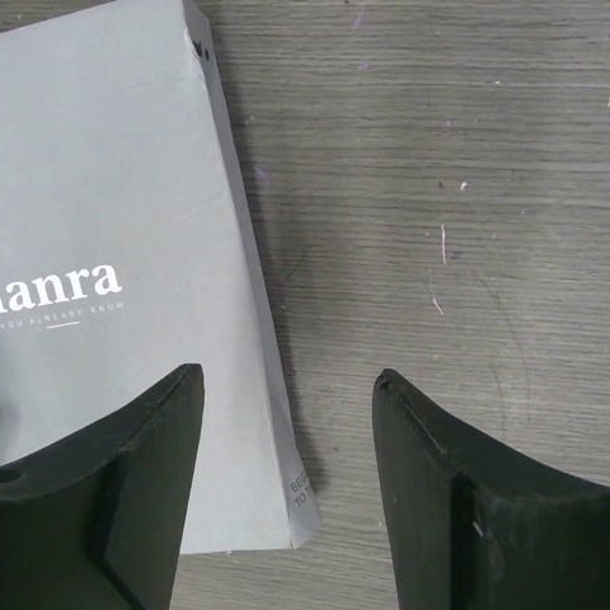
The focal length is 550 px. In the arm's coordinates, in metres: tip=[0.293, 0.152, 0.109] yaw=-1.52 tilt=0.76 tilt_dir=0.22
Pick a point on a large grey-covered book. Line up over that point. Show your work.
Large grey-covered book: at (31, 145)
Spot straight below the gripper: (322, 324)
Gap right in the picture ≈ -0.108 m
Gap up in the picture ≈ 0.074 m
Picture right, in the arm's axes = (cos(yaw), sin(yaw)) = (cos(-1.52), sin(-1.52)) = (0.051, -0.999)
Picture up, in the arm's axes = (-sin(yaw), cos(yaw)) = (0.999, 0.051)
Move = gap right × picture right + gap up × picture up = -0.108 × (0.051, -0.999) + 0.074 × (0.999, 0.051) = (0.068, 0.112) m
Target = tip + move = (0.293, 0.152) + (0.068, 0.112) = (0.361, 0.264) m
Distance to move = √(0.068² + 0.112²) = 0.131 m
Already lined up (within 0.02 m)? 0.131 ≥ 0.02, so no
